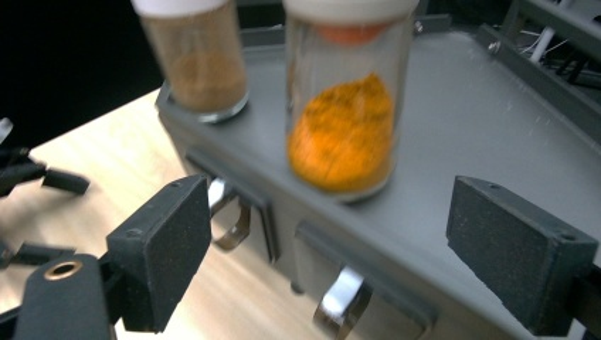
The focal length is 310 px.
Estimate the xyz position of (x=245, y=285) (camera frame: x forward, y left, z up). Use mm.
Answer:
(249, 44, -94)

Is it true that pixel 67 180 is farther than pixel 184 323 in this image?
Yes

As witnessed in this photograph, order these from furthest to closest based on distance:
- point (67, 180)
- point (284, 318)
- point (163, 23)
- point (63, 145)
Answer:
point (63, 145), point (67, 180), point (284, 318), point (163, 23)

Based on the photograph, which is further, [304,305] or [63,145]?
[63,145]

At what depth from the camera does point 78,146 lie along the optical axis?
39.4cm

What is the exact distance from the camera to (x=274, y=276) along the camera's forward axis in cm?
25.4

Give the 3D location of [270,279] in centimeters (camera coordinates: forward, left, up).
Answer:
(25.2, 2.4, -9.0)

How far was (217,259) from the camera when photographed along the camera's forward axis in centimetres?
26.6

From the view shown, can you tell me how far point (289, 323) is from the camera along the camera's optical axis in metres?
0.227

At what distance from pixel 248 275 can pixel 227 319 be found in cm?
3.7

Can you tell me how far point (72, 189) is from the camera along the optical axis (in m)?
0.320

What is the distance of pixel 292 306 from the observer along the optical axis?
0.774 ft

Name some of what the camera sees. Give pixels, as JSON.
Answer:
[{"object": "metal drawer pulls", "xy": [342, 301]}]

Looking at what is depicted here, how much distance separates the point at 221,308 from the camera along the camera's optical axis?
23.7 cm

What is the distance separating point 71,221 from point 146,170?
8.8 cm

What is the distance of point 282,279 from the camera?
25.2 centimetres

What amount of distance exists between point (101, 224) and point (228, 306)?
16.5 cm

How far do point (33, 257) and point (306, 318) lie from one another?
0.225m
